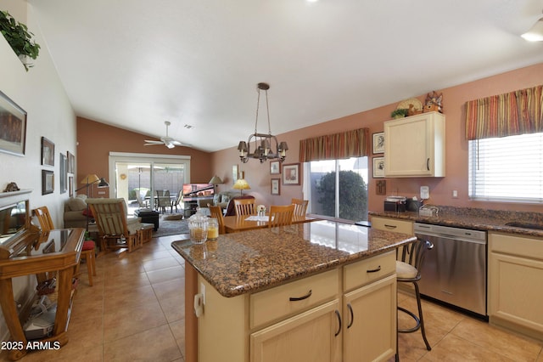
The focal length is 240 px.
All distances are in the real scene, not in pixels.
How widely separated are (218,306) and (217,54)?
9.13 ft

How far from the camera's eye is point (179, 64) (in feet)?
10.6

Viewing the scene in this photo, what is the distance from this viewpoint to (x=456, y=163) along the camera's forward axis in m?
2.79

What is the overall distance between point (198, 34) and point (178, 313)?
9.44ft

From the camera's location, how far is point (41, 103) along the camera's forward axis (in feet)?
10.2

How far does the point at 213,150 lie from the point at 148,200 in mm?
2941

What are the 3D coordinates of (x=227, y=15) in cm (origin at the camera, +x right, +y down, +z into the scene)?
(-41, -154, 223)

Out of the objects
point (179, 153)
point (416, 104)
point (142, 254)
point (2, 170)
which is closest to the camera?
point (2, 170)

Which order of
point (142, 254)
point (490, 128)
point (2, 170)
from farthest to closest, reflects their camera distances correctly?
point (142, 254) > point (490, 128) > point (2, 170)

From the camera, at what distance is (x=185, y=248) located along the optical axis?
1368 mm

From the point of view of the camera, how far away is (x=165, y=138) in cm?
565

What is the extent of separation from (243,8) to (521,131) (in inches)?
113

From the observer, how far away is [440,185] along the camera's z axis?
2912 millimetres

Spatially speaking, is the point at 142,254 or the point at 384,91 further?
the point at 142,254

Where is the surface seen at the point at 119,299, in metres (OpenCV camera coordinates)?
(-1.69, 1.32, 2.66)

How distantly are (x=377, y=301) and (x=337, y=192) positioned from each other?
10.1 ft

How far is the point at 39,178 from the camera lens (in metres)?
3.01

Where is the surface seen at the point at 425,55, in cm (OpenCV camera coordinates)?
(154, -125, 239)

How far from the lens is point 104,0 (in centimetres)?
227

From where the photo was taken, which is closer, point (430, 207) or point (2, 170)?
point (2, 170)

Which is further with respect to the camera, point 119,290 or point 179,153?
point 179,153

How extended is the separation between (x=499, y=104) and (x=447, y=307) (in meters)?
2.13

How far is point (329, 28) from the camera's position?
2219mm
